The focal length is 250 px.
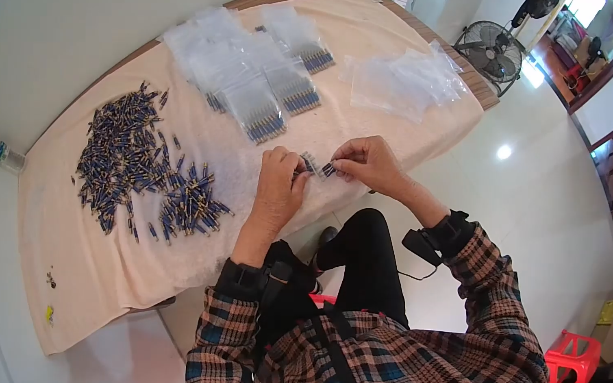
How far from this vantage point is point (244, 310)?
0.990 feet

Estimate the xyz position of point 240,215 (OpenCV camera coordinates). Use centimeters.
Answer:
(-10.4, 3.7, 38.3)

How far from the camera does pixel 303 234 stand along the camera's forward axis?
1123 millimetres

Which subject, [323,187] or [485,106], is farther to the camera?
[485,106]

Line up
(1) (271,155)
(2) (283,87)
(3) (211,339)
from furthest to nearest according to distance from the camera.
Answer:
(2) (283,87) → (1) (271,155) → (3) (211,339)

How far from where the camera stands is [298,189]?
368mm

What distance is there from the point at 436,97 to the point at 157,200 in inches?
22.52

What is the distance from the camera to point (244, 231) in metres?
0.34

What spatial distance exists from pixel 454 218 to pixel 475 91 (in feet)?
1.31

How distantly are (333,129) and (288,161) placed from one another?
123mm

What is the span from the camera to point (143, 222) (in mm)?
374

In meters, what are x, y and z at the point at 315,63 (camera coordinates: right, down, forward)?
(0.020, -0.266, 0.470)

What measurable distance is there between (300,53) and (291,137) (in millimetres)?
204

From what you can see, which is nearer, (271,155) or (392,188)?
(392,188)

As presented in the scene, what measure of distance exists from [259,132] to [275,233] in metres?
0.18

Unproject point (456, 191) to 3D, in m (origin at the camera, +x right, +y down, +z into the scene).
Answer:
(0.850, -0.016, 1.235)

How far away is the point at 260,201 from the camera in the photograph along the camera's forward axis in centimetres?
34.5

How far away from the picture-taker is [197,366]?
0.813 feet

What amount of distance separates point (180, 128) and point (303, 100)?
24.3 centimetres

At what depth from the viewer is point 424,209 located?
31.6cm

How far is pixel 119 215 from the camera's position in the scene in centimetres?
37.7

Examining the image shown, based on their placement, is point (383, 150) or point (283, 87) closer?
point (383, 150)

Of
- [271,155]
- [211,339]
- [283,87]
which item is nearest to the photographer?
[211,339]
